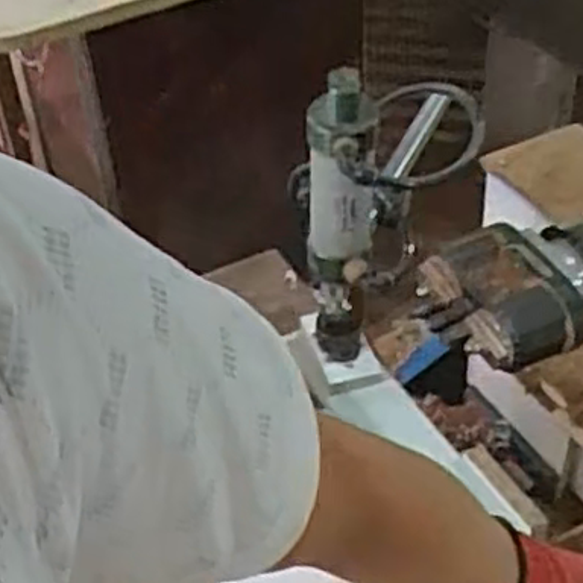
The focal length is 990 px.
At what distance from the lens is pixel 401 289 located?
0.772 meters

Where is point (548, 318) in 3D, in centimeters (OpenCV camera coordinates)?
(22.1, 2.3, 87.4)

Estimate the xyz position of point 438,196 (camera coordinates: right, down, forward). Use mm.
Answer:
(168, -109, 1158)

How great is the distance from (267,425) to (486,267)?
2.008ft

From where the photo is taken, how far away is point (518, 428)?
1.262m

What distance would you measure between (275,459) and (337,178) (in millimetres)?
394

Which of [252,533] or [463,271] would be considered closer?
[252,533]

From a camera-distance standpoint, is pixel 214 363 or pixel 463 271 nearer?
pixel 214 363

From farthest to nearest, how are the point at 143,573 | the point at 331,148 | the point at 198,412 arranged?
the point at 331,148 > the point at 143,573 > the point at 198,412

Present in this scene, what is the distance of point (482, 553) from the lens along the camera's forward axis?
1.753ft

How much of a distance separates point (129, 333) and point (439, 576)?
1.021 ft

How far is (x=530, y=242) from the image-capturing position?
0.910 metres

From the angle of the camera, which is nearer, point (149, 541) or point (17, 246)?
point (17, 246)

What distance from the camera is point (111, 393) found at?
250mm

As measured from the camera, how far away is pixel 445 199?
116.0 centimetres

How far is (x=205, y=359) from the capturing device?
0.304 metres

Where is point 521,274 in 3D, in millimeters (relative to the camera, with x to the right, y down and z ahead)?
(205, -16, 906)

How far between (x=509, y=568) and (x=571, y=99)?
1.411 metres

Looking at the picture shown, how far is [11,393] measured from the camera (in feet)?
0.716

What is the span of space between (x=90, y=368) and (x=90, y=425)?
1.5 cm

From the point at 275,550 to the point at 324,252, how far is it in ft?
1.402

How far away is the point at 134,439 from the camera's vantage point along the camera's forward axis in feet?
0.878

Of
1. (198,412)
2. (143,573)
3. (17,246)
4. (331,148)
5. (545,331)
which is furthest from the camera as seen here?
(545,331)
